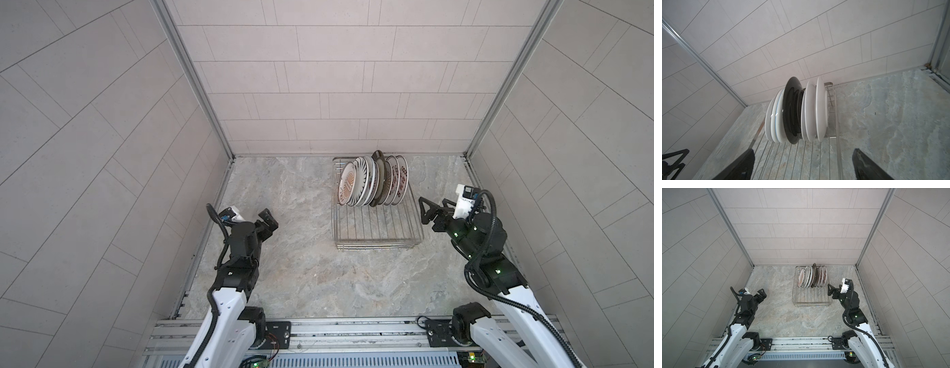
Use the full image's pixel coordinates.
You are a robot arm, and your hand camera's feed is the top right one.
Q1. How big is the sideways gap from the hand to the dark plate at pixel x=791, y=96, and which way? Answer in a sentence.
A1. Taken left-right from the claw, the dark plate at pixel x=791, y=96 is located 2.6 centimetres to the left.

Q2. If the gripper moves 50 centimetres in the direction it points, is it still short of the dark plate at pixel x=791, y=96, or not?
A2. No.

